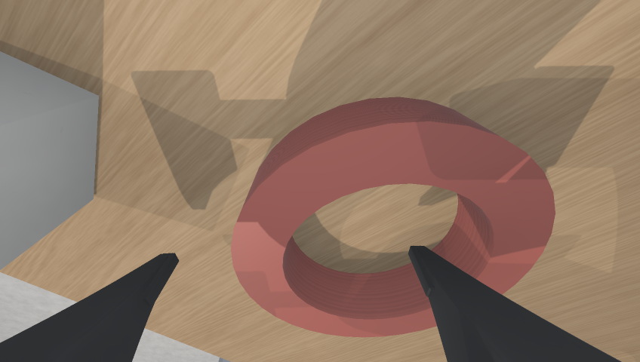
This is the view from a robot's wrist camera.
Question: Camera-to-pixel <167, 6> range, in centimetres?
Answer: 6.1 centimetres

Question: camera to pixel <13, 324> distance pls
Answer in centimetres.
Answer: 142.2 centimetres

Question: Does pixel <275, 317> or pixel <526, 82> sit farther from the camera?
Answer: pixel <275, 317>

